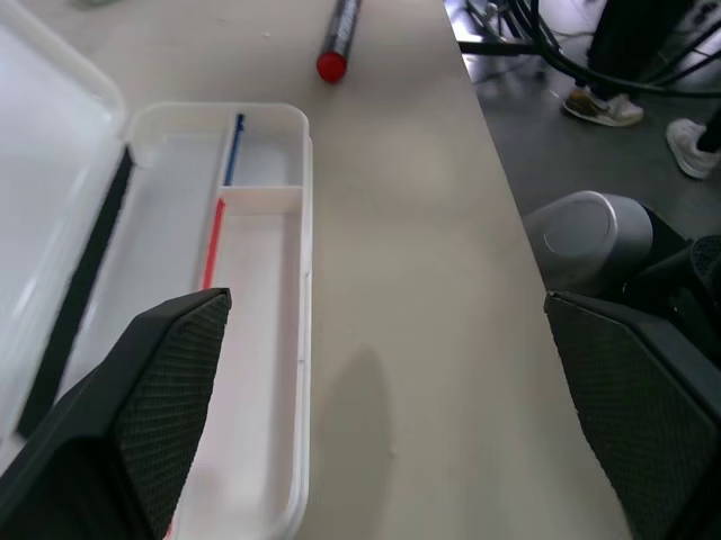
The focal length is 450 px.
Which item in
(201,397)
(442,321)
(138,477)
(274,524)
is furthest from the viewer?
(442,321)

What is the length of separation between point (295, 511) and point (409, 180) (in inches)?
6.20

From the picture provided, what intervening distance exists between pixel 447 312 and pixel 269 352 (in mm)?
71

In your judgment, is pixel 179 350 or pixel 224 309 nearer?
pixel 179 350

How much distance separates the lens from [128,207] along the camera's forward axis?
19.4cm

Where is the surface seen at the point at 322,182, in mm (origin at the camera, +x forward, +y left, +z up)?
(215, 18, 43)

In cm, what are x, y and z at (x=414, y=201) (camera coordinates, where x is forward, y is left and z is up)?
(21.4, -2.6, 3.4)

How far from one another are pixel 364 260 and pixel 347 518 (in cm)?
9.8

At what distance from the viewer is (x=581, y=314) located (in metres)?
0.088

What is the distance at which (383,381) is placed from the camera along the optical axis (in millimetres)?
158

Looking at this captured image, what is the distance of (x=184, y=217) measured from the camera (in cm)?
19.0

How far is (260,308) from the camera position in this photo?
170mm

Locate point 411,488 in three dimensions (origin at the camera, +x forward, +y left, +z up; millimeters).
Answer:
(138, -16, -68)

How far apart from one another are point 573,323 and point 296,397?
0.269 ft

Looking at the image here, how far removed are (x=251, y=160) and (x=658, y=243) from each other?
34.0 centimetres

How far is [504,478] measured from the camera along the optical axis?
0.140 m

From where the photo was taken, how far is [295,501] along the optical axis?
0.390ft

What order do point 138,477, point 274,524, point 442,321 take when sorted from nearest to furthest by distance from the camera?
point 138,477, point 274,524, point 442,321

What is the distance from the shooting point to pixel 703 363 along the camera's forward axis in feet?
0.214

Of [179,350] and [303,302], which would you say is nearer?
[179,350]

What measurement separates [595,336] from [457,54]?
0.270 meters

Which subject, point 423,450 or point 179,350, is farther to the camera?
point 423,450

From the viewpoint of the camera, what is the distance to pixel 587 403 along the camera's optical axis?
0.278 ft
